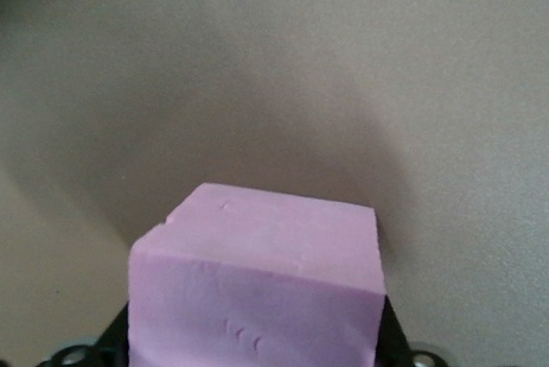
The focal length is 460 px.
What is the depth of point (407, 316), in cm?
17.0
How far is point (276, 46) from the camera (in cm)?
15.6
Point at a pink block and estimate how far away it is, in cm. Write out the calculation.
Position in the image: (256, 288)
Endpoints: (129, 307), (382, 307)
Span in the image = 382 - 129 = 253 px
Actual span ≈ 6.2 cm
Distance from the camera = focal length · actual span / span in the image = 460 · 6.2 / 253 = 11.3 cm
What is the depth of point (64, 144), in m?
0.177
